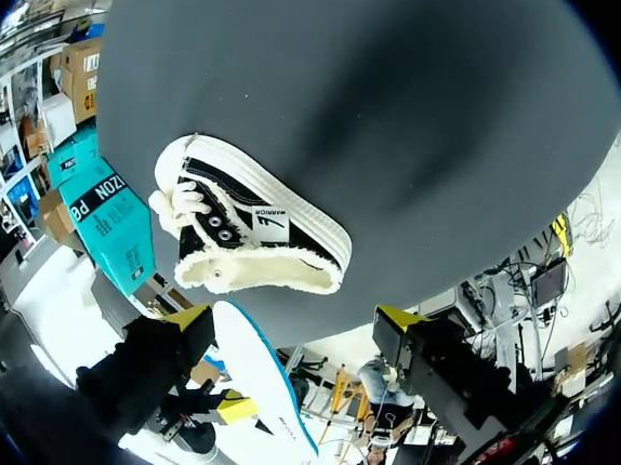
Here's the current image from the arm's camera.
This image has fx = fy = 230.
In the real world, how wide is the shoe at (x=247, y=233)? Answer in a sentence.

It measures about 13.2 cm.

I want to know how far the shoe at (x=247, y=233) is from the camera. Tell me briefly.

19.3 cm.

